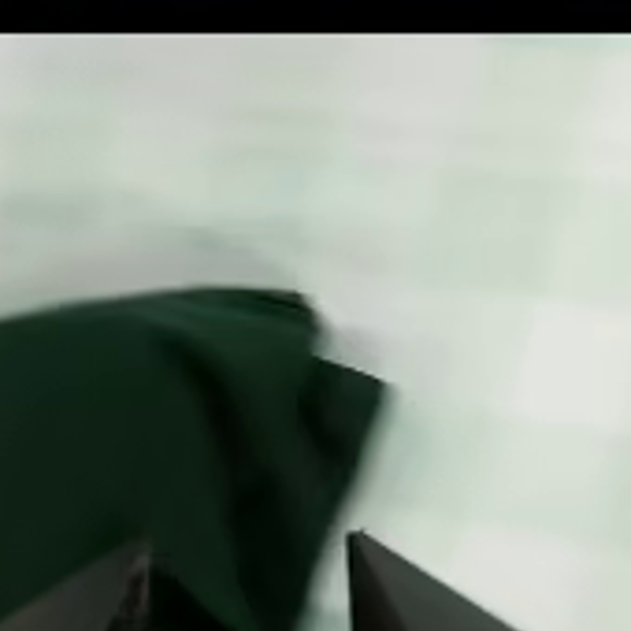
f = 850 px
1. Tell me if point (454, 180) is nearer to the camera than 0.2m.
No.
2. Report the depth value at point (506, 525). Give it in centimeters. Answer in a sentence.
The range from the camera to point (506, 525) is 28cm.
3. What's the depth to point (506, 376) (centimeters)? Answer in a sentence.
From the viewpoint of this photo, point (506, 376) is 28cm away.
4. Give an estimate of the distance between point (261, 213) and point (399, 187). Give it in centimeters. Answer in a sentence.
A straight line from point (261, 213) to point (399, 187) would be 5cm long.
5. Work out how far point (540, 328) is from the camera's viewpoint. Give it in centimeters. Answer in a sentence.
In camera coordinates, point (540, 328) has a depth of 28cm.
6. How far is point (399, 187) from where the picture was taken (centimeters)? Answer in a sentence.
In this image, the depth of point (399, 187) is roughly 29cm.
